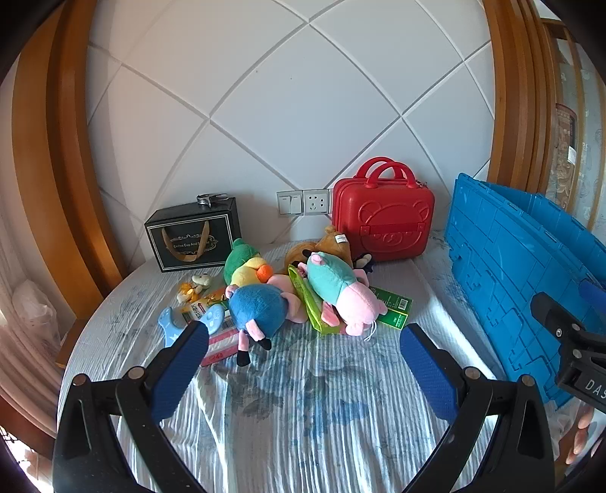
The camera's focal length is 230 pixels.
Operator: What depth would a depth sensor at the camera report for the lime green packet @ column 309, row 302?
Robot: About 43.7 cm.
Operator: Is the distance from the camera to the white-and-blue striped cloth @ column 303, row 410 smaller than the distance from the camera to point column 467, row 217? (yes/no)
Robot: Yes.
Operator: Estimate depth: the dark green carton @ column 396, row 309.
Robot: About 45.0 cm.
Operator: Of point column 274, row 376 and point column 345, row 231, which sits deeper in the scene?
Robot: Point column 345, row 231.
Operator: Compare the depth of point column 213, row 355 and point column 346, row 412; which is closer to the camera?
Robot: Point column 346, row 412.
Operator: How far does the camera sit from point column 353, row 349?
Robot: About 43.7 cm.
Operator: Give an estimate of the distance between the white-and-blue striped cloth @ column 303, row 410 and point column 353, row 349.
Robot: About 16.2 cm.
Operator: Does the gap between the lens and point column 389, row 177 exceed 40 cm? (yes/no)
Robot: Yes.
